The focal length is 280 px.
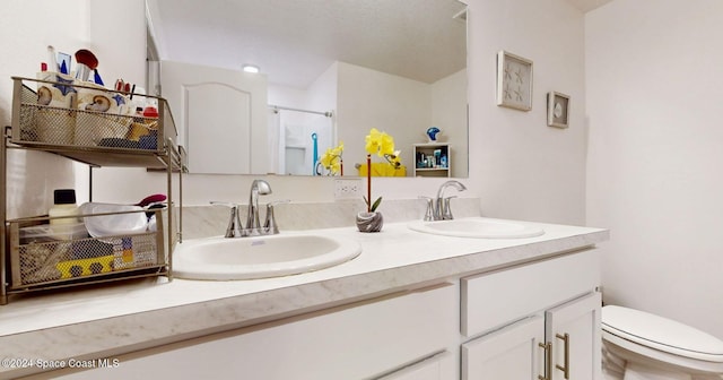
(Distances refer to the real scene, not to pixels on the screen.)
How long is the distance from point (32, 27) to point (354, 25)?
91 centimetres

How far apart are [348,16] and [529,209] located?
139 centimetres

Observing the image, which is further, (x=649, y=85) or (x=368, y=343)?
(x=649, y=85)

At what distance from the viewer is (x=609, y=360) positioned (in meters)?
1.41

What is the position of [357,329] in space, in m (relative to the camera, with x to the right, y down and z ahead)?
(-0.01, 0.25, 0.50)

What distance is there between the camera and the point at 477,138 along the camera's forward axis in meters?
1.44

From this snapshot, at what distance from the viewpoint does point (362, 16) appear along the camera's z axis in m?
1.14

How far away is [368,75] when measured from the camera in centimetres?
116

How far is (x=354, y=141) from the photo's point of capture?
1113 mm

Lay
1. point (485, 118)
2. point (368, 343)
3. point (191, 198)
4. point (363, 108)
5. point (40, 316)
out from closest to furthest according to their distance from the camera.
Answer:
point (40, 316) < point (368, 343) < point (191, 198) < point (363, 108) < point (485, 118)

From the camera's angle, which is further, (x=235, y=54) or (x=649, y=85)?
(x=649, y=85)

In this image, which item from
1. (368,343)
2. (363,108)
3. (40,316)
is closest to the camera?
(40,316)

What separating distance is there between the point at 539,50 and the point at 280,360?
203 centimetres

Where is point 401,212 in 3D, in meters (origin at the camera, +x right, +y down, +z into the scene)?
(0.17, 0.09, 1.19)

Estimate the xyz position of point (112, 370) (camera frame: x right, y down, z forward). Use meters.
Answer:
(-0.30, 0.22, 0.35)

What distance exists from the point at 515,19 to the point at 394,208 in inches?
51.3

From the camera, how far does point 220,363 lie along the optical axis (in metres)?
0.40

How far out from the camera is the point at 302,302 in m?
0.45

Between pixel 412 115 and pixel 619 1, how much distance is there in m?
1.69

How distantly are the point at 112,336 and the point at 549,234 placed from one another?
1.06 meters

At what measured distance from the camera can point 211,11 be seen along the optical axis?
877 millimetres

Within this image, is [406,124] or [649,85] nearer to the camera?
[406,124]

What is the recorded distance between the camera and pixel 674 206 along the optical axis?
1540 mm
